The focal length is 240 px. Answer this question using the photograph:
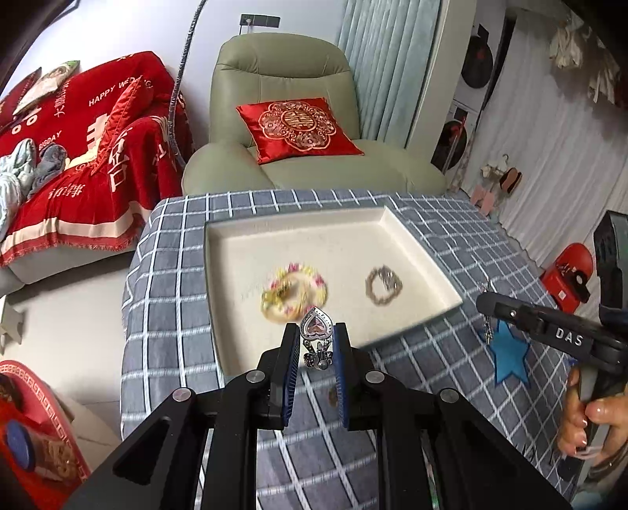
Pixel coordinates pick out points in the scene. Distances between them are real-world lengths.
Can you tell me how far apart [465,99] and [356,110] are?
3.636 ft

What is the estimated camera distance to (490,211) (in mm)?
1874

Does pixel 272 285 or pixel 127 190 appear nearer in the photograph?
pixel 272 285

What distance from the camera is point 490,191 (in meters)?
1.82

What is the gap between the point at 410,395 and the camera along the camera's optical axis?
6.8 centimetres

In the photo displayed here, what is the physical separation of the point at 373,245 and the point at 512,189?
2.22 m

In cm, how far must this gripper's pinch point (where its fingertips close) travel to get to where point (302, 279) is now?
15.9

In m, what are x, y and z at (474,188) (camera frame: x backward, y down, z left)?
(-2.010, -0.815, -1.615)

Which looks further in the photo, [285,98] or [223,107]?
[285,98]

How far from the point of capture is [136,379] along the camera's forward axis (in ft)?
0.55

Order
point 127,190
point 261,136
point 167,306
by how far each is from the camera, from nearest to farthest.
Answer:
point 167,306 < point 127,190 < point 261,136

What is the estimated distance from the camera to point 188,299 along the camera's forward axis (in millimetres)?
248

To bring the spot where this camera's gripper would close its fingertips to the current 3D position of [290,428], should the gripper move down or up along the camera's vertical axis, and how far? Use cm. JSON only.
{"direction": "down", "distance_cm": 10.4}

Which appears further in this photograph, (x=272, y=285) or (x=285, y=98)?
(x=285, y=98)

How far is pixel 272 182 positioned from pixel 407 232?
16.90 inches

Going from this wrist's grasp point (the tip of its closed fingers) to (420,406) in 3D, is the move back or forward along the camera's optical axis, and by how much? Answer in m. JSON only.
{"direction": "back", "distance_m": 0.064}

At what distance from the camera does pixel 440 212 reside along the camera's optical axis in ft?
1.61

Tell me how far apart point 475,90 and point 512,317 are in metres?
2.24

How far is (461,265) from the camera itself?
14.61 inches

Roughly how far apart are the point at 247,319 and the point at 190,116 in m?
1.48

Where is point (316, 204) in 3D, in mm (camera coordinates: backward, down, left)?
(-422, -113, 1)

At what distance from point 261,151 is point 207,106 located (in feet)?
2.56

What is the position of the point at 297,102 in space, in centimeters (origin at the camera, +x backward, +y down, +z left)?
(-87.4, -72.4, 8.3)

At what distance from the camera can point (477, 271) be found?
36.6 cm

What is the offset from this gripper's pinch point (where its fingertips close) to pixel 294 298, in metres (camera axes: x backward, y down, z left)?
(-0.137, -0.001, 0.025)

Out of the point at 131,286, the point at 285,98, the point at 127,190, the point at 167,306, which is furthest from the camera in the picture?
the point at 285,98

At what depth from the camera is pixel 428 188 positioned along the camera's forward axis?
0.82 meters
